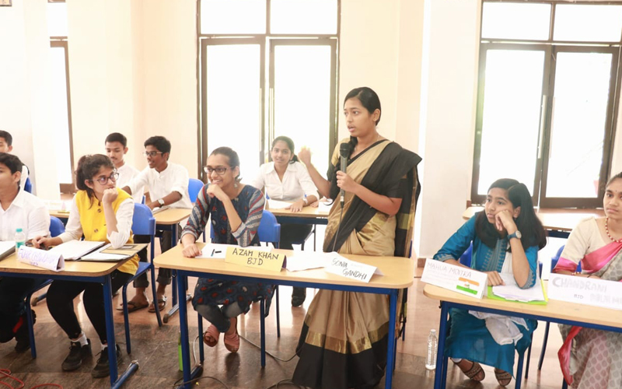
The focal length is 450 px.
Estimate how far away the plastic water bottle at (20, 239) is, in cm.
240.4
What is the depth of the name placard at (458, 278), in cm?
184.4
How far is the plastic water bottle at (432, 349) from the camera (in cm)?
255.3
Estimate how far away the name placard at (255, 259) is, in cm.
199.7
